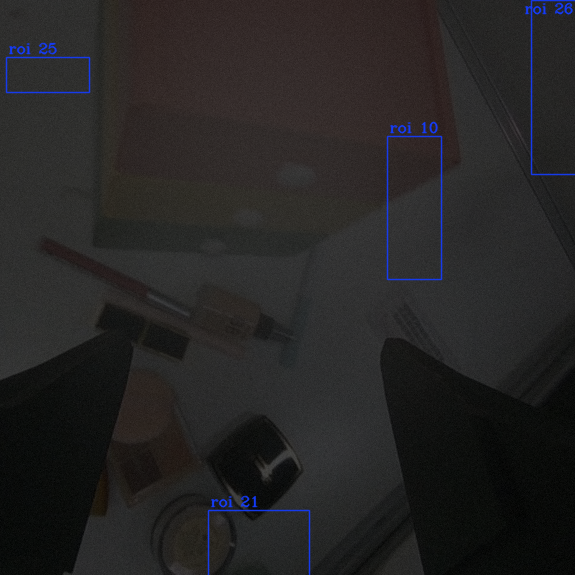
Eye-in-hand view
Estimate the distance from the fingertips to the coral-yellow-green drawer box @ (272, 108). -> 12.8 cm.
